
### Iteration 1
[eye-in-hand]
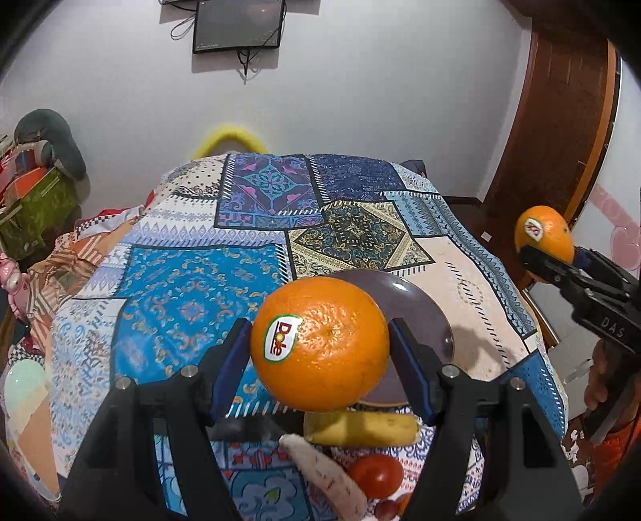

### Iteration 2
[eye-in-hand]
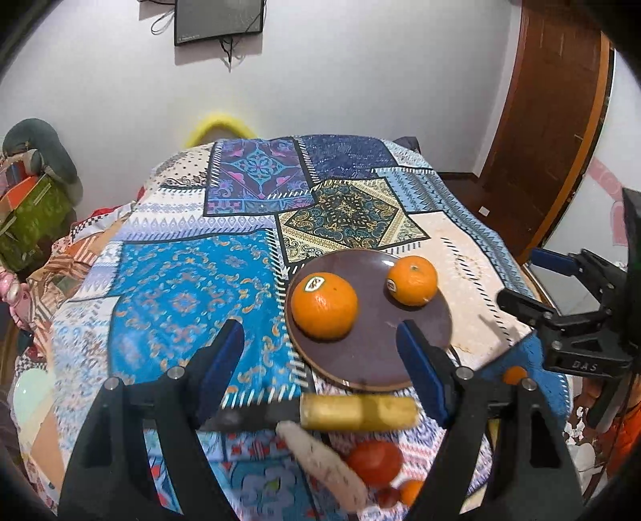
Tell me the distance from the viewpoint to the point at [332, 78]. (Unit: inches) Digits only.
40.1
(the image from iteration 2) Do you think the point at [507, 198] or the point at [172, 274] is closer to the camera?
point at [172, 274]
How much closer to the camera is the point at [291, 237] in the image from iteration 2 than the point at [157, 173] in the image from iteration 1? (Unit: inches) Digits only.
26.2
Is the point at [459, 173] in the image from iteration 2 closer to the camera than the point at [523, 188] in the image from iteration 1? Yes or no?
No.
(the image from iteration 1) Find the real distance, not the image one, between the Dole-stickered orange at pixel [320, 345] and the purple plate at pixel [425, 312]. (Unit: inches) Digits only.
10.0
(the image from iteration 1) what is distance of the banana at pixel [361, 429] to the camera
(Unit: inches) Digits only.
6.8
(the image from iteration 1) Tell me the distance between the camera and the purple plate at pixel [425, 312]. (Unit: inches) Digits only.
11.8
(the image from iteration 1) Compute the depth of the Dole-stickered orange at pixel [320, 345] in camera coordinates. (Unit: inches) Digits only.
3.6
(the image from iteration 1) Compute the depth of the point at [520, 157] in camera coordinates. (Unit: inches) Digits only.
54.0
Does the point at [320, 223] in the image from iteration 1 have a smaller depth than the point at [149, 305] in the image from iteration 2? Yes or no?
No.
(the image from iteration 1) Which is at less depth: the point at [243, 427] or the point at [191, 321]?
point at [243, 427]
